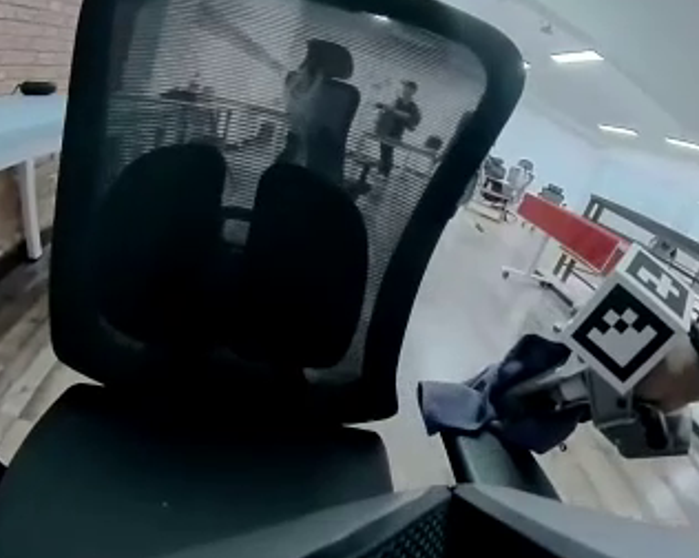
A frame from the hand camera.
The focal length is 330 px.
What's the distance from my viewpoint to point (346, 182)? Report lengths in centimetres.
about 36.9 cm
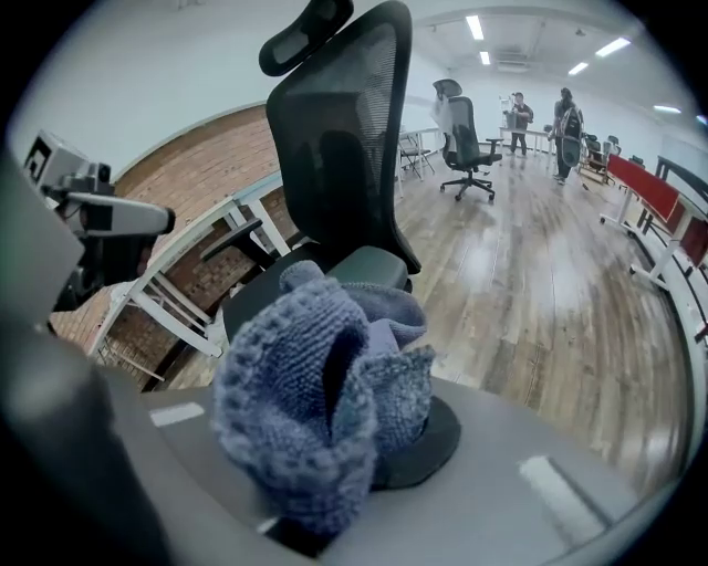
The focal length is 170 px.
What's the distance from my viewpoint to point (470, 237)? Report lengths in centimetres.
about 112.3 cm
